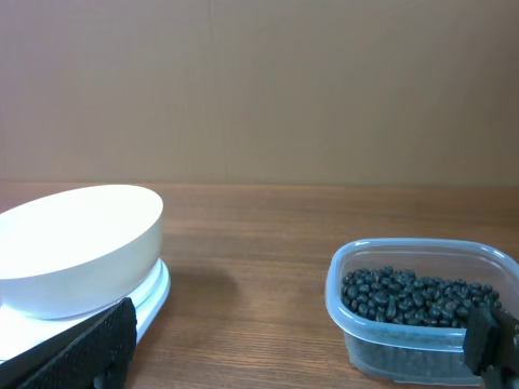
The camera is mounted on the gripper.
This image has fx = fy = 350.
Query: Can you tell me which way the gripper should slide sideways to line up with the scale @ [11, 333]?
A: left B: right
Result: A
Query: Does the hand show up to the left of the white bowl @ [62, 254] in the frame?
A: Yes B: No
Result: B
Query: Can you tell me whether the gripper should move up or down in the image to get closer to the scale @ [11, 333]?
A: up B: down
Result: B
